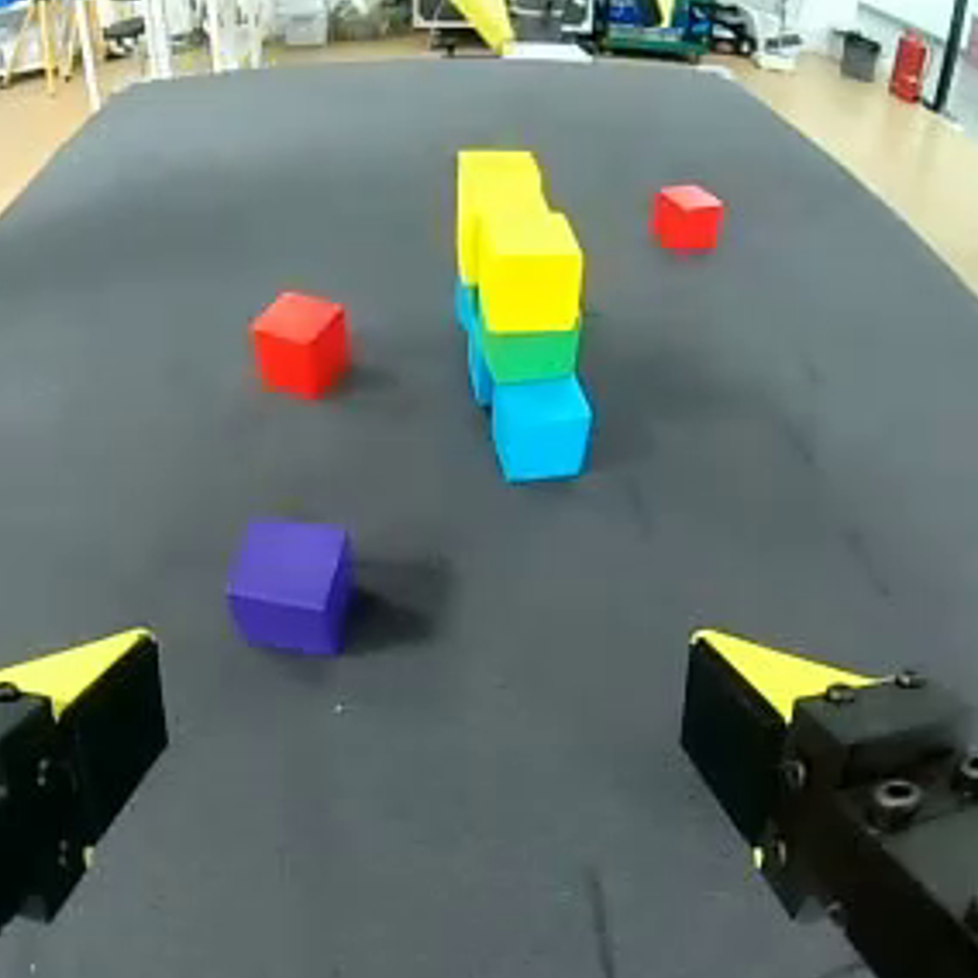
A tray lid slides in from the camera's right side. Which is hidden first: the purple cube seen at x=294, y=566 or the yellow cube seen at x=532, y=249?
the yellow cube
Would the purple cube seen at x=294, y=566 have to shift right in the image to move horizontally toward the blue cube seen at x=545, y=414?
yes
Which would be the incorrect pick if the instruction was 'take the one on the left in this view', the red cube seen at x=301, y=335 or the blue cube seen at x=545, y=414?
the blue cube
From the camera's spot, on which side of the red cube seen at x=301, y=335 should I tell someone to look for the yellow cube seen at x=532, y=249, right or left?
right
